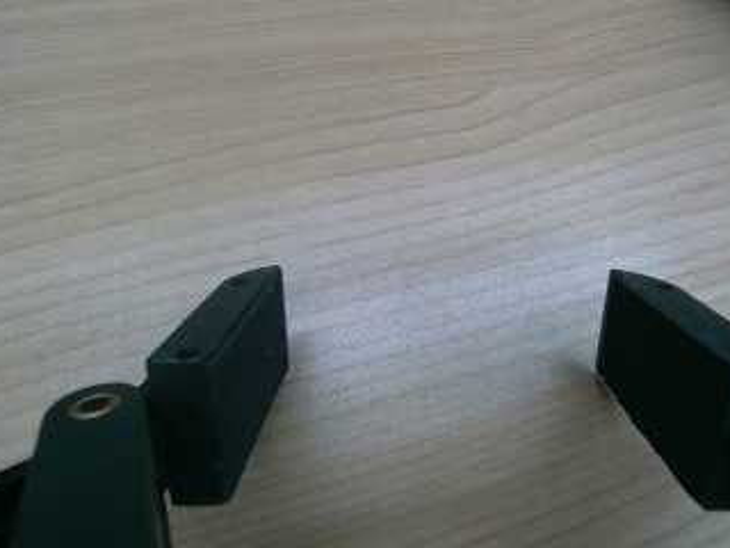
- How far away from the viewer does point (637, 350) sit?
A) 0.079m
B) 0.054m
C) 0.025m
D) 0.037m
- A) 0.079m
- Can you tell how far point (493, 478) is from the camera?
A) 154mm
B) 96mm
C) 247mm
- B) 96mm
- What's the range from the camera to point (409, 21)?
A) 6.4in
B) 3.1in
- A) 6.4in
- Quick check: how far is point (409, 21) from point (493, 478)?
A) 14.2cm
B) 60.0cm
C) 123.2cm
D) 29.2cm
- A) 14.2cm
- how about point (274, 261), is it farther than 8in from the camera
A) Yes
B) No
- B) No
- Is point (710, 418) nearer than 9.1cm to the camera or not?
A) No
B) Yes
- B) Yes
